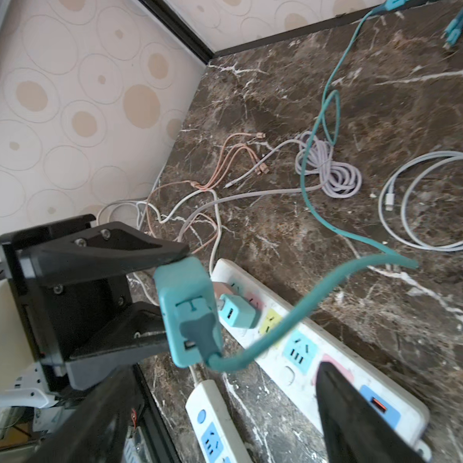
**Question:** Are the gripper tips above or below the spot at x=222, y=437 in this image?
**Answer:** Above.

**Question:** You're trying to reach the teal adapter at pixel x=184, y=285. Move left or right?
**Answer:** Left.

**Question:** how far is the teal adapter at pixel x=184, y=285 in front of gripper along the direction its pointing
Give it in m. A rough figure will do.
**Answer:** 0.03 m.

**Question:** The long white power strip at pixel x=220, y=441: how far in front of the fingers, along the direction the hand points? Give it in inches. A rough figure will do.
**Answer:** 5 in.

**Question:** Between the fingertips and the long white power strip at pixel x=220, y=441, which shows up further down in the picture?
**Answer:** The long white power strip at pixel x=220, y=441.

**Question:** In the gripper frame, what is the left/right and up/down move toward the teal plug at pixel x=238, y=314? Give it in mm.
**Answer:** Right: 21 mm, then down: 144 mm.

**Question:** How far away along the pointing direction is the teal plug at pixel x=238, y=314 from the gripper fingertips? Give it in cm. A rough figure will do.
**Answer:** 18 cm.

